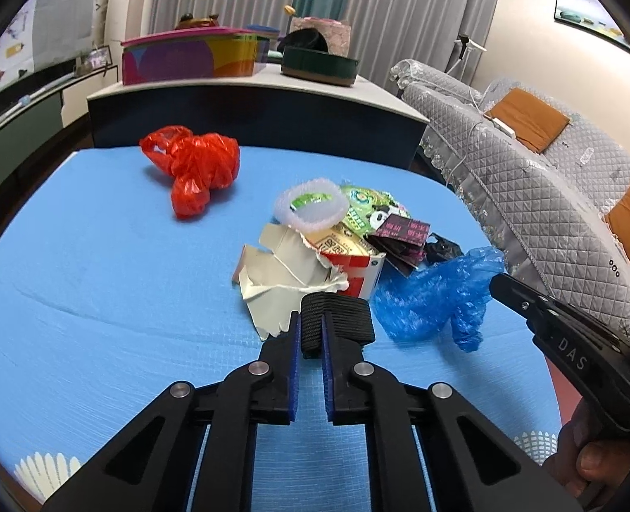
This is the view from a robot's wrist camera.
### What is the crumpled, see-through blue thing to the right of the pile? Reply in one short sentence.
It is a crumpled blue plastic bag.

### distance from camera to the torn carton @ (312,267)? [inches] Format: JSON
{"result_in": 5.9}

### Compute the norm of the vector from the spot @ (249,110) to the blue tablecloth @ (105,284). [inches] Format: JSON
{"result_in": 11.5}

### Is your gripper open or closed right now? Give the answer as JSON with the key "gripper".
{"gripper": "open"}

### Looking at this photo, what's the depth of the point at (218,54)? [inches] Format: JSON
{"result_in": 10.5}

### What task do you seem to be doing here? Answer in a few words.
Clearing rubbish off a table

